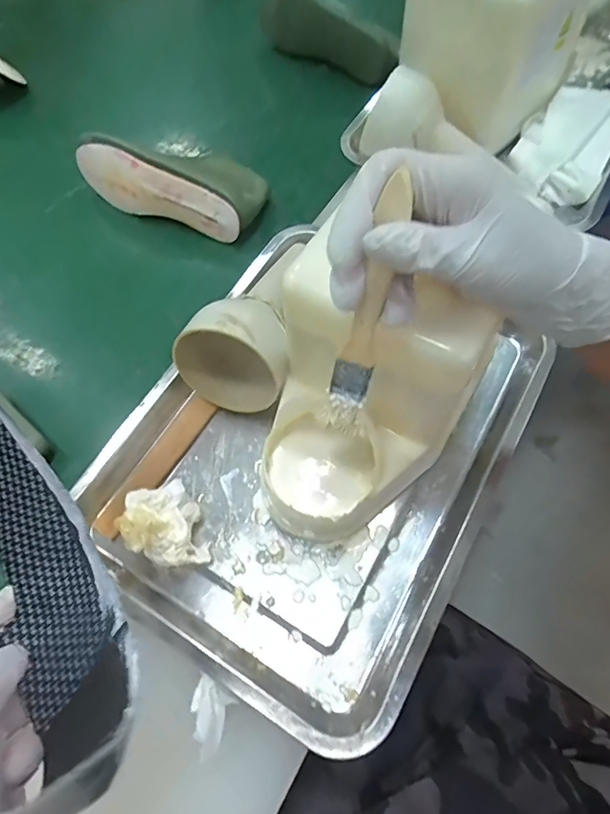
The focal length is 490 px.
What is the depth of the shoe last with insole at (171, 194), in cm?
60.7
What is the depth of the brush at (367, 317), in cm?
25.7
